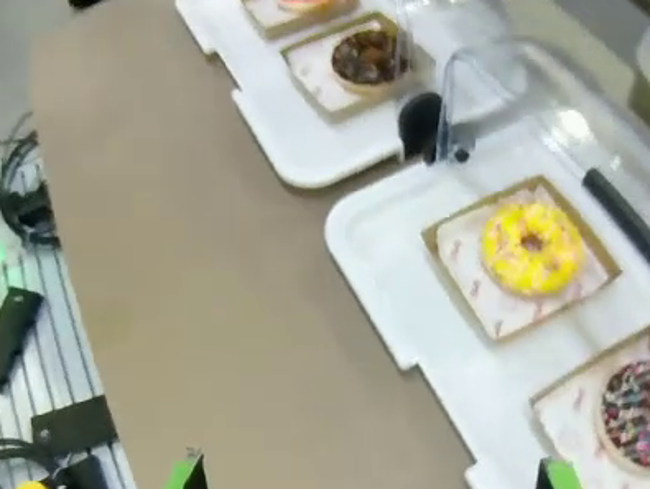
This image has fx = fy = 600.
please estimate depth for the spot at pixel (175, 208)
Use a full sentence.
The distance between the lens and the spot at pixel (175, 208) is 64.0 centimetres.
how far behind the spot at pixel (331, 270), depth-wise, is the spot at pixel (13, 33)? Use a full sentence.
The depth gap between the spot at pixel (331, 270) and the farther spot at pixel (13, 33) is 190.2 centimetres.
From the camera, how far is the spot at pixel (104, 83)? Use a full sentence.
The picture puts the spot at pixel (104, 83) at a depth of 77.8 centimetres.
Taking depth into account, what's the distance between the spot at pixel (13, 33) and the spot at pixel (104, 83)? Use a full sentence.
The 3D distance between the spot at pixel (13, 33) and the spot at pixel (104, 83) comes to 220.8 centimetres.
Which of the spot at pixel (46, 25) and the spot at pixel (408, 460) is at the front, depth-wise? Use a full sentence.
Comparing the spot at pixel (46, 25) with the spot at pixel (408, 460), the nearer to the camera is the spot at pixel (408, 460).
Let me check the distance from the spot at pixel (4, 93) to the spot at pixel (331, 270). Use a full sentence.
The distance from the spot at pixel (4, 93) to the spot at pixel (331, 270) is 224.7 centimetres.
